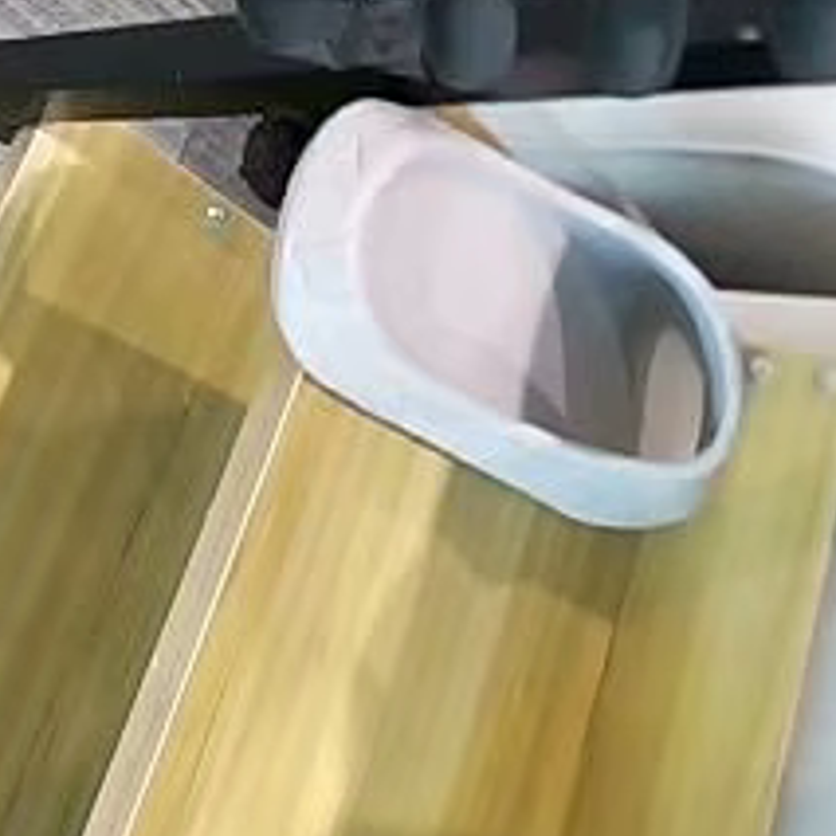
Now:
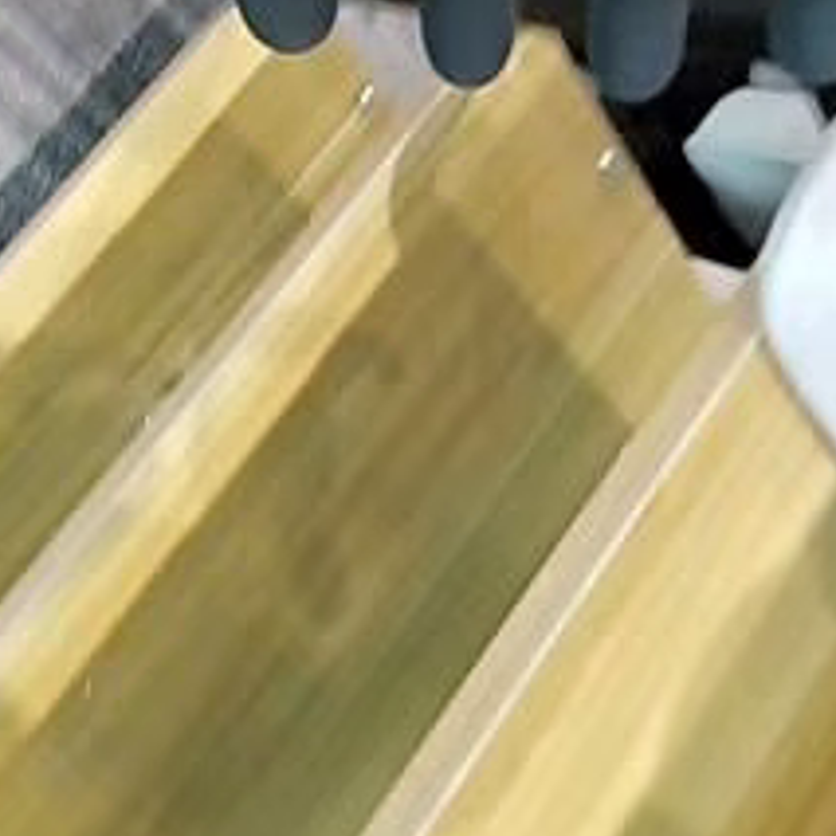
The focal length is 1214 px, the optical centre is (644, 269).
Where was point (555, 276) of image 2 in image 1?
[195, 341]
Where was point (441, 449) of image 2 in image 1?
[123, 541]
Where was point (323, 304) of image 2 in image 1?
out of view
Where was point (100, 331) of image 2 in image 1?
out of view
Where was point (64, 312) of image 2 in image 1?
out of view
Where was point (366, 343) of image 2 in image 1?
[5, 463]
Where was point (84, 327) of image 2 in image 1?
out of view
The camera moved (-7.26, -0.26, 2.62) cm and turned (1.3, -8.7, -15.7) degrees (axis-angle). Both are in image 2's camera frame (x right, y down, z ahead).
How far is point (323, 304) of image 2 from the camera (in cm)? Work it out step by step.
Match in image 1: out of view, so can't triangulate
Depth by eye ≈ 43.7 cm
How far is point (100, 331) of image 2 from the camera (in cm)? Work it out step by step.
Match in image 1: out of view, so can't triangulate
Depth by eye ≈ 55.9 cm
